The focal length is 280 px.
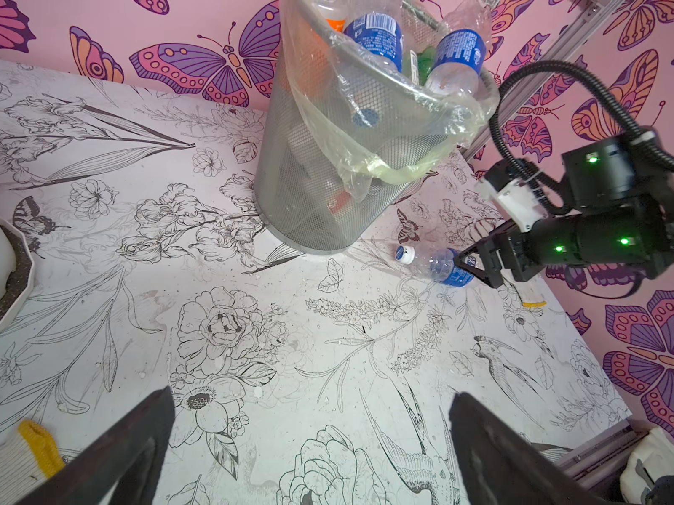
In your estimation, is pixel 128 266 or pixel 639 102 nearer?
pixel 128 266

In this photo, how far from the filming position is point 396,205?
2.073 feet

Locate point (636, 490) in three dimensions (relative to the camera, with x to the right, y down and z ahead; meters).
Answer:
(0.459, 0.343, 0.488)

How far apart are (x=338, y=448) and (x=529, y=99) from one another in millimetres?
900

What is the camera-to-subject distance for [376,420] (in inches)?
15.05

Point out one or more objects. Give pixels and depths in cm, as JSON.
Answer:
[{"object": "bin", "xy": [306, 175], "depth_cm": 34.6}]

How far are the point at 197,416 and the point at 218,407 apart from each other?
0.072 feet

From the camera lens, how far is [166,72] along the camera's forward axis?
1.655 feet

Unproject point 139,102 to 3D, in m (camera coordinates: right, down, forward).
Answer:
(-0.357, -0.254, 0.475)

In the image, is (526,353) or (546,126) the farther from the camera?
(546,126)

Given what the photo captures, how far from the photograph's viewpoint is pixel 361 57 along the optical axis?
231 millimetres

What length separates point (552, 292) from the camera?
76.2cm

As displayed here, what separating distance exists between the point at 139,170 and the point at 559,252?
586 millimetres

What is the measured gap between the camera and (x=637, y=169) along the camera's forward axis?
0.301 metres

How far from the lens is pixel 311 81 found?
0.260 meters

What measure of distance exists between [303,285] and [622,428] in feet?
2.105

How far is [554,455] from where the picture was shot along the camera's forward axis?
1.568 feet

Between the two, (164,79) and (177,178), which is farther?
(164,79)
